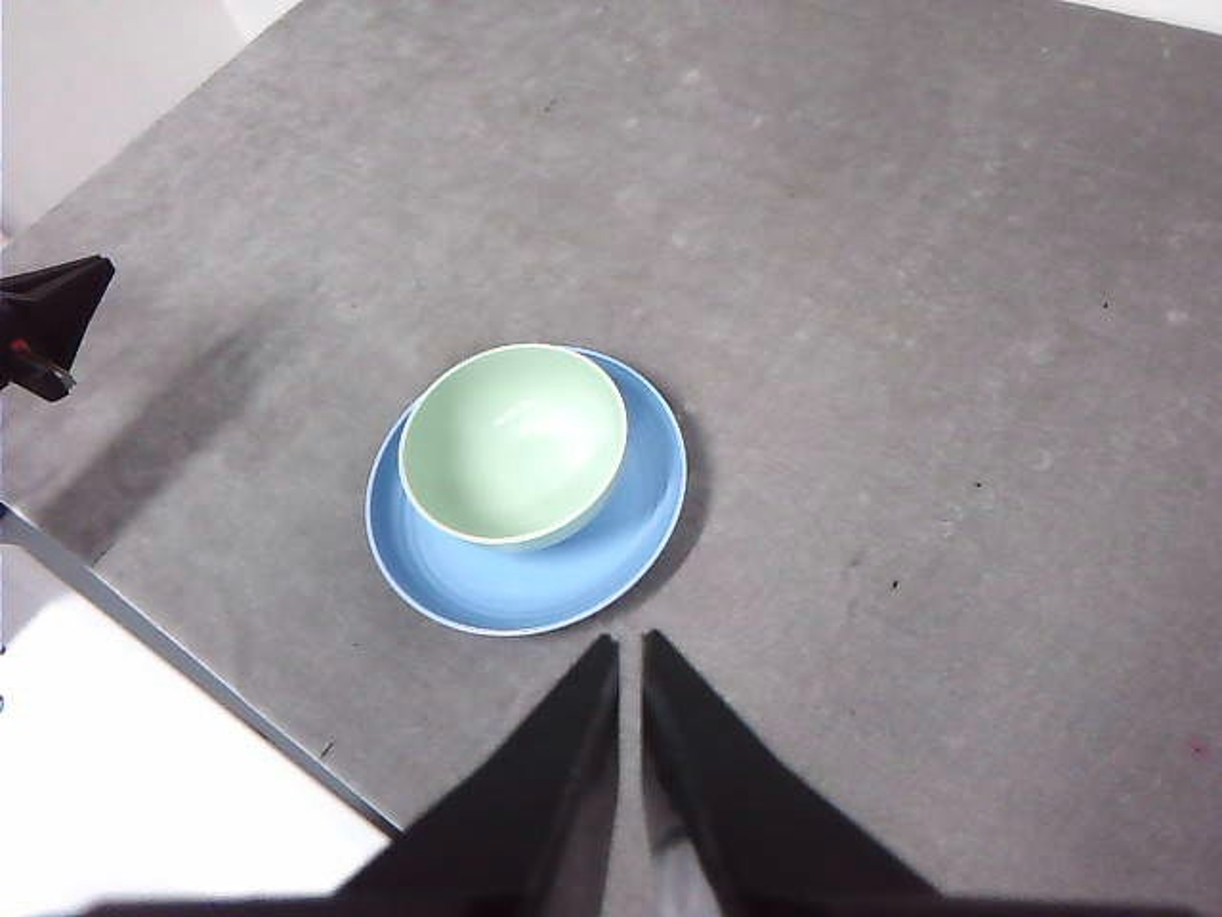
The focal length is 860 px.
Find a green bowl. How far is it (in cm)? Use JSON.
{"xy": [510, 447], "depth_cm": 54.0}
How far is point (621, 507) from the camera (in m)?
0.520
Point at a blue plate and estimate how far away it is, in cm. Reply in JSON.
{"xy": [472, 587], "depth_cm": 50.9}
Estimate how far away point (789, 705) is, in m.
0.455
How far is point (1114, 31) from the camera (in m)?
0.662
